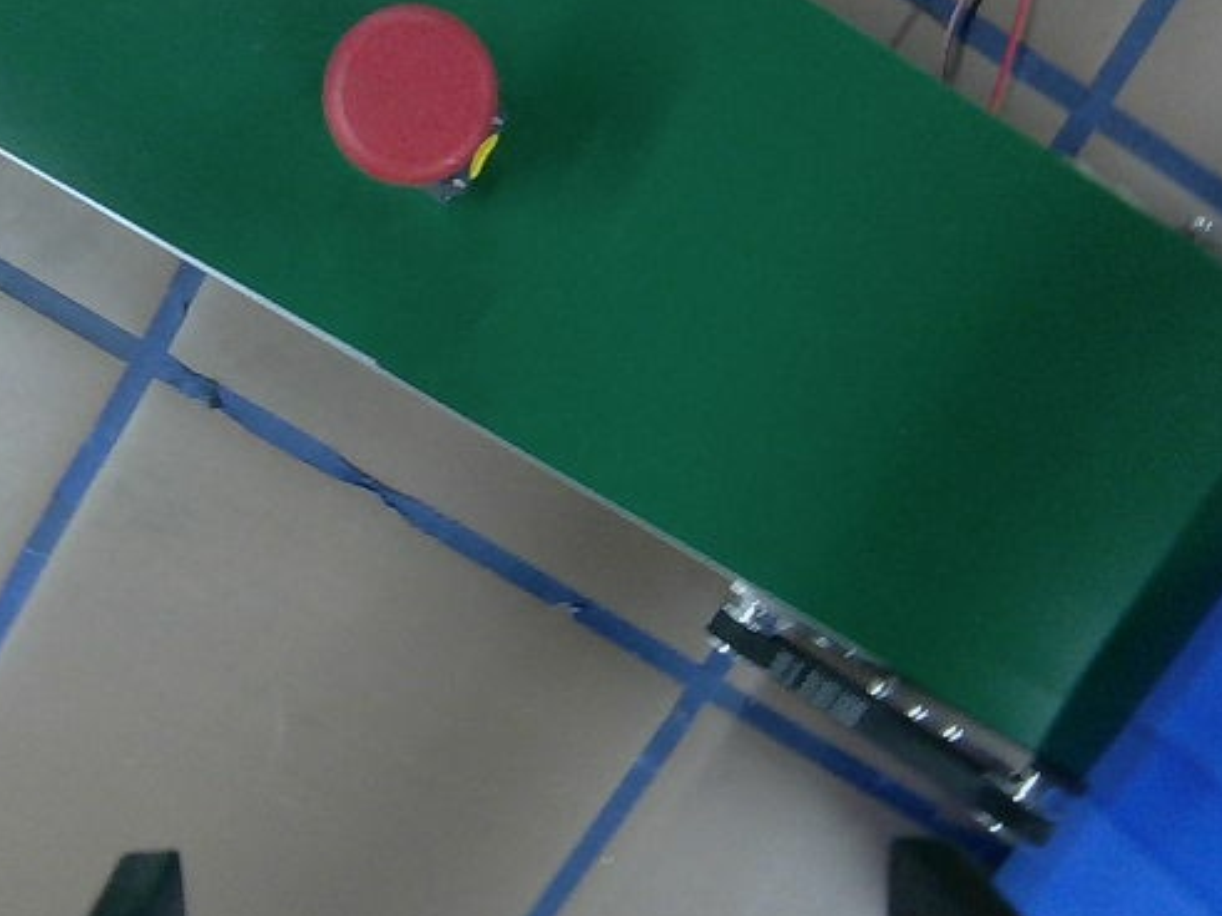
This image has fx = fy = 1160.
[INFO] required jaw opening for the red button: 0.04m
[INFO] the red button depth value: 0.26m
